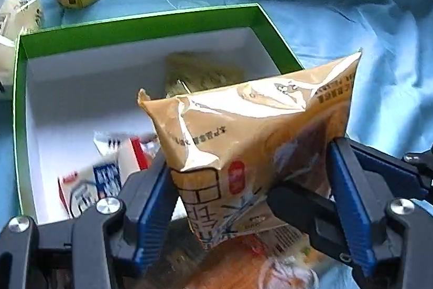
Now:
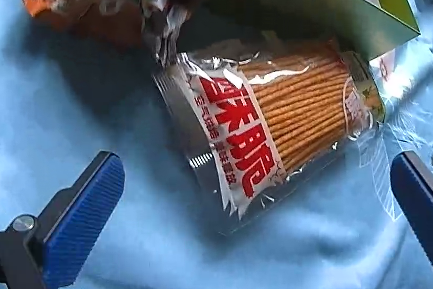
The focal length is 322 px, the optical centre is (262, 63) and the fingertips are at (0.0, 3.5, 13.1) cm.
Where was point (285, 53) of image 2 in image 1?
[193, 274]
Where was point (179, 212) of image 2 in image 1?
out of view
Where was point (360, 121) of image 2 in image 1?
out of view
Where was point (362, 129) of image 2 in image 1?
out of view
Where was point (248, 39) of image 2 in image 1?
[153, 275]
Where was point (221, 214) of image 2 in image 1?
out of view
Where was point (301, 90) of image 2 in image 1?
out of view
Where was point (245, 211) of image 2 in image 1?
out of view
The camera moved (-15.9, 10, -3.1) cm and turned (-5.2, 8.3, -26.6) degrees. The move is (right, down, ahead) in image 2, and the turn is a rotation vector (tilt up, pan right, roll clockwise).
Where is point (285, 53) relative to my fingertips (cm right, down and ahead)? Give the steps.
Match in image 1: (193, 274)
Lens distortion: too large to triangulate
Estimated depth ≈ 22.5 cm
Right of the camera = (x − centre x) × depth ÷ focal length = (285 − 262) × 22.5 ÷ 322 = 1.6 cm
Down from the camera = (y − centre y) × depth ÷ focal length = (53 − 63) × 22.5 ÷ 322 = -0.7 cm
Offset = (right, down, depth) − fingertips = (1.6, -0.7, 22.5) − (0.0, 3.5, 13.1) = (1.6, -4.2, 9.4) cm
Would the fingertips close on that exact spot? no
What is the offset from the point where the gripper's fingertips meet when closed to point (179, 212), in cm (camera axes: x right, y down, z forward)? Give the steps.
Match in image 1: out of view, so can't triangulate
Estimated depth ≈ 14.9 cm
Right of the camera ≈ -4.3 cm
Down from the camera ≈ 7.7 cm
Offset = (right, down, depth) − fingertips = (-4.3, 7.7, 14.9) − (0.0, 3.5, 13.1) = (-4.3, 4.2, 1.8) cm
Would the fingertips close on that exact spot? no
